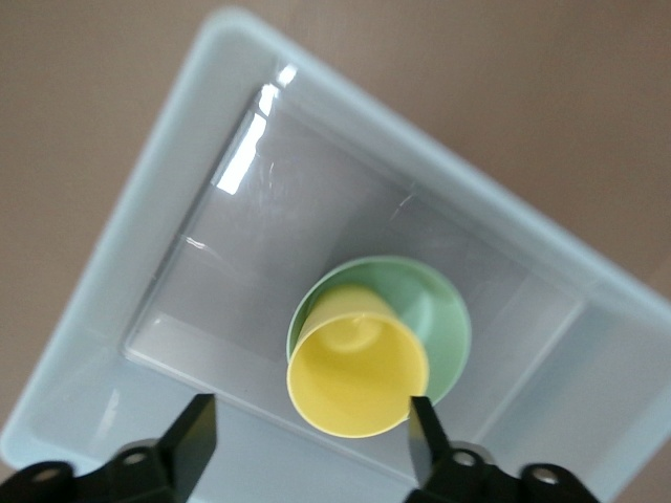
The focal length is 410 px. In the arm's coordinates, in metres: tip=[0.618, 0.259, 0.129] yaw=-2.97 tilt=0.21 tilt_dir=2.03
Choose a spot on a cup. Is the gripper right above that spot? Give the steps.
Cup: at (356, 372)
Spot straight below the gripper: (312, 316)
Offset right in the image ≈ 0.028 m
Offset up in the image ≈ -0.049 m
Image right, in the arm's axes = (cos(yaw), sin(yaw)) = (cos(-2.97), sin(-2.97)) = (-0.985, -0.171)
Image up, in the arm's axes = (-sin(yaw), cos(yaw)) = (0.171, -0.985)
Move = offset right × image right + offset up × image up = 0.028 × (-0.985, -0.171) + (-0.049) × (0.171, -0.985) = (-0.036, 0.043) m
Goal = tip + move = (0.618, 0.259) + (-0.036, 0.043) = (0.582, 0.302) m
Length of the move = √((-0.036)² + 0.043²) = 0.056 m
Lined up (within 0.02 m)? 0.056 ≥ 0.02, so no
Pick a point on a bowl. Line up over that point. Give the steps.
Bowl: at (441, 313)
Spot straight below the gripper: (312, 316)
Offset right in the image ≈ 0.093 m
Offset up in the image ≈ -0.020 m
Image right, in the arm's axes = (cos(yaw), sin(yaw)) = (cos(-2.97), sin(-2.97)) = (-0.985, -0.171)
Image up, in the arm's axes = (-sin(yaw), cos(yaw)) = (0.171, -0.985)
Move = offset right × image right + offset up × image up = 0.093 × (-0.985, -0.171) + (-0.020) × (0.171, -0.985) = (-0.095, 0.004) m
Goal = tip + move = (0.618, 0.259) + (-0.095, 0.004) = (0.523, 0.263) m
Length of the move = √((-0.095)² + 0.004²) = 0.095 m
Already lined up (within 0.02 m)? 0.095 ≥ 0.02, so no
